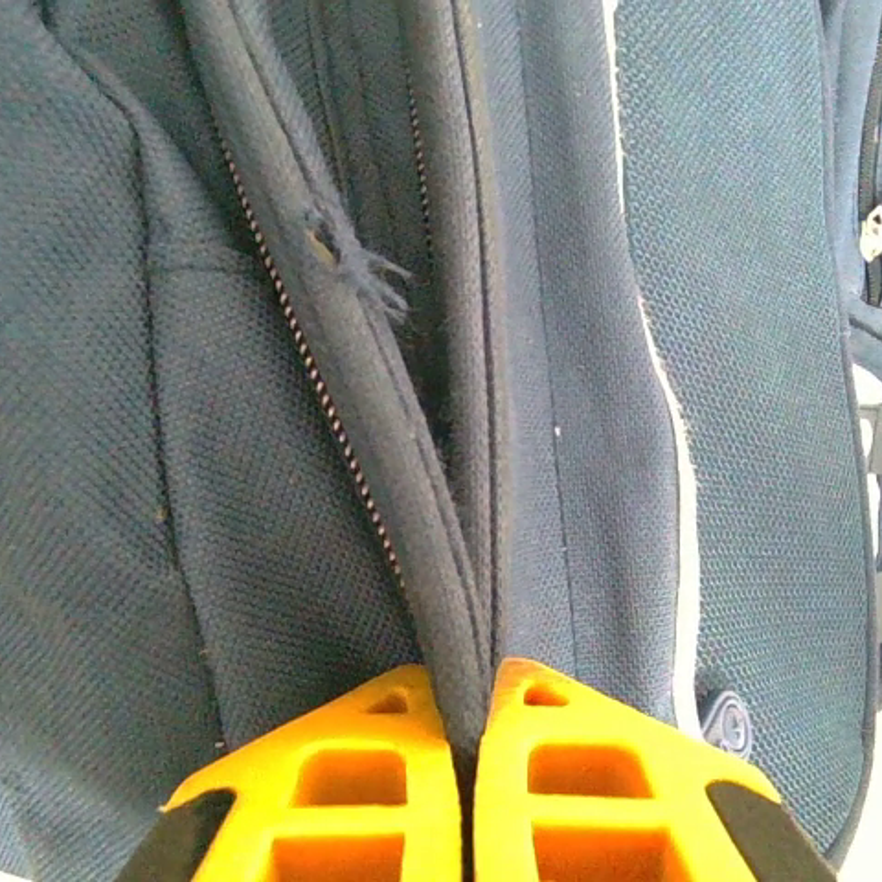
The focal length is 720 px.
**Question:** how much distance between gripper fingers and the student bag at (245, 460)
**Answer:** About 42 millimetres straight-line.

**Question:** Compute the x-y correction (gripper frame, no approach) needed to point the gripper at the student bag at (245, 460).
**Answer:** Shift 27 millimetres to the left and 31 millimetres up.

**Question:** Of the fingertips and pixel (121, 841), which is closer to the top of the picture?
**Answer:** The fingertips are closer to the top edge than pixel (121, 841).

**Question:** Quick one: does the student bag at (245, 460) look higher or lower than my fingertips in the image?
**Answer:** In the image, the student bag at (245, 460) appears higher than the fingertips.

